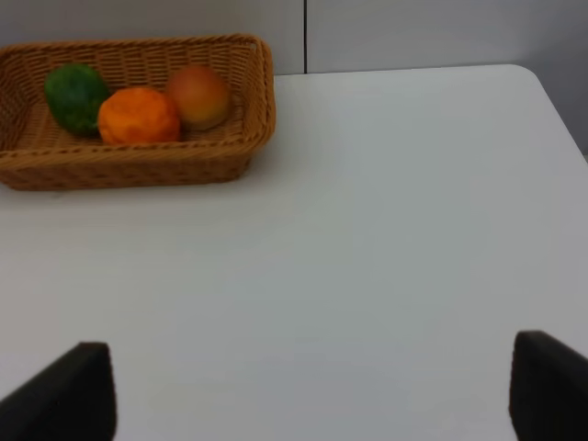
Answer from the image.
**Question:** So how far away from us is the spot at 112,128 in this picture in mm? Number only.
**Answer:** 523

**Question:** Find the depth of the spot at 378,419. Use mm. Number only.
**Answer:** 382

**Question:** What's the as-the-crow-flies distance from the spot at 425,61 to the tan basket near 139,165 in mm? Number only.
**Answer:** 377

